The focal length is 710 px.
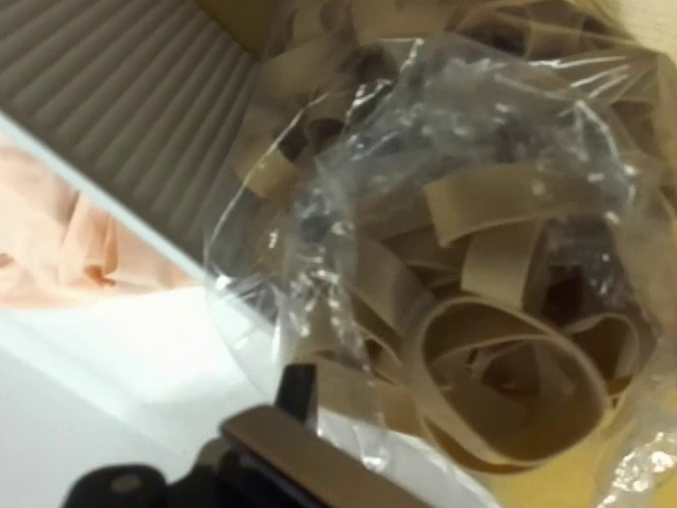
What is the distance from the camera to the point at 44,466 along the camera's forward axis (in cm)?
45.7

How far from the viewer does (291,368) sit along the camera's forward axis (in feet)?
0.495

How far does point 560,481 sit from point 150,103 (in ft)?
1.270

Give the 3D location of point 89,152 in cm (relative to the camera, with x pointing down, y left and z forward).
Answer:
(-2.9, 7.2, 21.1)

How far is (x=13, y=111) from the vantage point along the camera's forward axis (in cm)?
19.7

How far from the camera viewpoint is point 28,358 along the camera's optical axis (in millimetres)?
473

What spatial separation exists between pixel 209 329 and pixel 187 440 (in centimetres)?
11.4

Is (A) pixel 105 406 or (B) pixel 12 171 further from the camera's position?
(A) pixel 105 406

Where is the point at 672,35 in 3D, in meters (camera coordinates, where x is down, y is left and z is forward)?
(-0.095, -0.145, 0.305)

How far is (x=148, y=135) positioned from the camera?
237 mm

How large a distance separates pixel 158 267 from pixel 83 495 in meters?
0.235

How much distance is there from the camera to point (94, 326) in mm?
451

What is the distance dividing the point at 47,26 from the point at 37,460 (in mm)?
319

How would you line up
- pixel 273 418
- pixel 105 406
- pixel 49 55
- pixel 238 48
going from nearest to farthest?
pixel 273 418, pixel 49 55, pixel 238 48, pixel 105 406

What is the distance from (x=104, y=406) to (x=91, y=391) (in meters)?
0.016

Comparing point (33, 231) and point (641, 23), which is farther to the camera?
point (33, 231)

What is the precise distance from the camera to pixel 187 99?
270mm

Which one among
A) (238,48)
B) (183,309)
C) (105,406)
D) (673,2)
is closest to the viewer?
(673,2)

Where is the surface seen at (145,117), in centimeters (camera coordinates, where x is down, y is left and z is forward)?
(-4.5, 6.4, 24.2)

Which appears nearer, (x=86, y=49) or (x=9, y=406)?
(x=86, y=49)

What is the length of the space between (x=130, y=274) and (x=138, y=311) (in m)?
0.116

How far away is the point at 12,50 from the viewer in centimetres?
21.2

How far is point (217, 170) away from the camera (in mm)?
257
